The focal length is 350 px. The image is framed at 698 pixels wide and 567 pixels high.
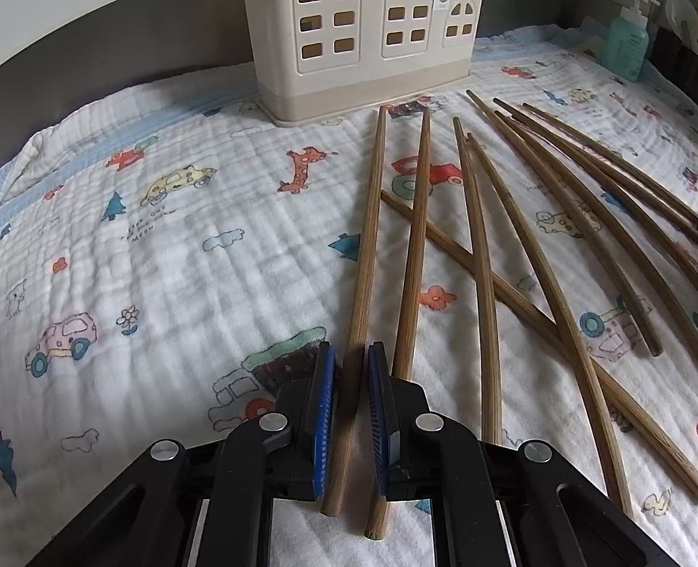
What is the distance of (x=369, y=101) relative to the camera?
23.2 cm

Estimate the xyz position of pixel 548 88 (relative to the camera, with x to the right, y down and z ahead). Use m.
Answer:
(0.203, -0.196, 0.278)

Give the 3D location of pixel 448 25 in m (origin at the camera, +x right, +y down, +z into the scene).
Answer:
(0.077, -0.197, 0.212)

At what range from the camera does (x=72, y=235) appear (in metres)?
0.17

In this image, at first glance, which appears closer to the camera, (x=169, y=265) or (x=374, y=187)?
(x=169, y=265)

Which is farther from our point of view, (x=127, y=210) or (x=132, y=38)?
(x=132, y=38)

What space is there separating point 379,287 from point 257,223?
0.07 metres

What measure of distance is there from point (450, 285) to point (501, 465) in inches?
3.54

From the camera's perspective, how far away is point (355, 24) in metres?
0.18

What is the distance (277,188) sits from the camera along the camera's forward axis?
18.3 centimetres

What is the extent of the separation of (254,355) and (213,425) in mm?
31

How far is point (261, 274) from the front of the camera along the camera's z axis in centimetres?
15.1

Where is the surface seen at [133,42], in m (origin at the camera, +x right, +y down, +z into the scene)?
(-0.185, -0.201, 0.206)

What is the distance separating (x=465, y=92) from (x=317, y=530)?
30.5 centimetres

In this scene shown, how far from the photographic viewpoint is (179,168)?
0.20m

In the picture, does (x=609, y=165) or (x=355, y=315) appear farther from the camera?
(x=609, y=165)

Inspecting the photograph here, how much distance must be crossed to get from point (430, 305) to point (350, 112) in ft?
0.52

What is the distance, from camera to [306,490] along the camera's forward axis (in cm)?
6.4

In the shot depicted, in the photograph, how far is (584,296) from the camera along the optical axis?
0.14 meters

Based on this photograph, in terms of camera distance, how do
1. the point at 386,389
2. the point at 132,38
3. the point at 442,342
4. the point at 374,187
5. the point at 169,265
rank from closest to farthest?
the point at 386,389, the point at 442,342, the point at 169,265, the point at 374,187, the point at 132,38

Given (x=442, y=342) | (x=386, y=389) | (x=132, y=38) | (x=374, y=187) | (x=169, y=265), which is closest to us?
(x=386, y=389)

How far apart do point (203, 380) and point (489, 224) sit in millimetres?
148

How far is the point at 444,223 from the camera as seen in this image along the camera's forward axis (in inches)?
6.58
